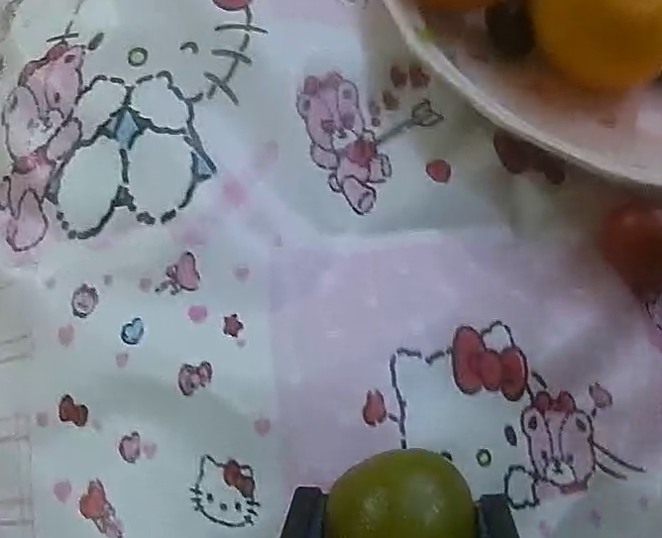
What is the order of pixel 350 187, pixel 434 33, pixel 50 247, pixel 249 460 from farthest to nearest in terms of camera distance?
pixel 434 33, pixel 350 187, pixel 50 247, pixel 249 460

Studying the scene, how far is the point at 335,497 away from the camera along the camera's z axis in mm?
108

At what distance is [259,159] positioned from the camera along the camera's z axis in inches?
7.58

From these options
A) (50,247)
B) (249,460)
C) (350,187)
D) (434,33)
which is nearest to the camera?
(249,460)

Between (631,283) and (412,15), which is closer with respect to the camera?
(631,283)

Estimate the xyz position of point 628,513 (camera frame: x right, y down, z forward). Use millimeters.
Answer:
(82, 67, 145)

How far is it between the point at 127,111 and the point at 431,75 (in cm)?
10.9

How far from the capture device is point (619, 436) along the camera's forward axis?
0.524 ft

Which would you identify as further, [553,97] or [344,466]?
[553,97]

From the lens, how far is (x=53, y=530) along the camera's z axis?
0.450 feet

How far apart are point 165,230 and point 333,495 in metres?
0.099

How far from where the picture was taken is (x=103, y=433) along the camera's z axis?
149 millimetres

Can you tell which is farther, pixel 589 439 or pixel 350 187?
pixel 350 187

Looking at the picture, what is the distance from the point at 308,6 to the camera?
22.5cm

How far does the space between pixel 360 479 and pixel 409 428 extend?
51mm

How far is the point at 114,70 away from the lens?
0.200 m

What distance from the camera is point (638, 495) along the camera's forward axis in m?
0.148

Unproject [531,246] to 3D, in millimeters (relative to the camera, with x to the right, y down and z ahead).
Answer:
(65, -8, 192)

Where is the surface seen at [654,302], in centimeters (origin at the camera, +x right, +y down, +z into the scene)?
(10.7, 0.9, 18.4)

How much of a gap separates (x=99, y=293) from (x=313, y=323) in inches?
2.44

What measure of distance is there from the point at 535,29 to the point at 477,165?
64mm

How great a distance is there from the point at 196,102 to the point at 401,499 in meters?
0.148

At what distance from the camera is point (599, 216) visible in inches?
7.78
